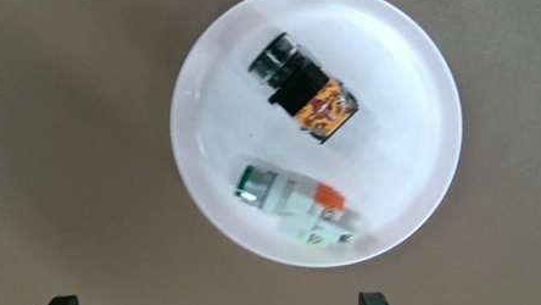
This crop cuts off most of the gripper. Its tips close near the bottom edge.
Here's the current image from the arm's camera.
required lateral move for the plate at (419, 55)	Right
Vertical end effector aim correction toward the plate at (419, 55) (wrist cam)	Up
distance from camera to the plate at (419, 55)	0.287m
